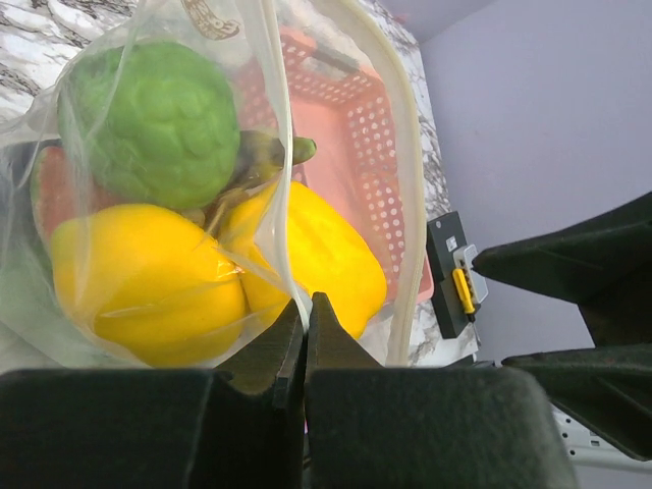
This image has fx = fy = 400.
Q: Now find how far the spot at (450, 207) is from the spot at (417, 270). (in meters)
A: Approx. 0.729 m
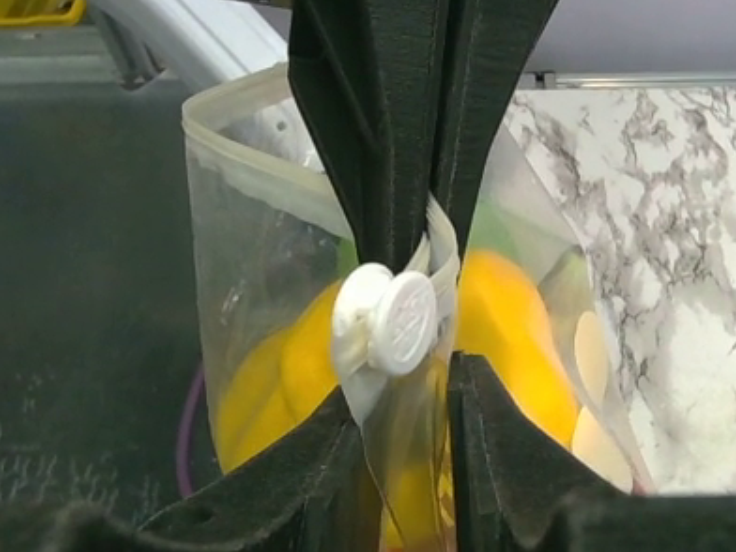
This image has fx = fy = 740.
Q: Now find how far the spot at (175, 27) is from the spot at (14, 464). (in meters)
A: Approx. 0.305 m
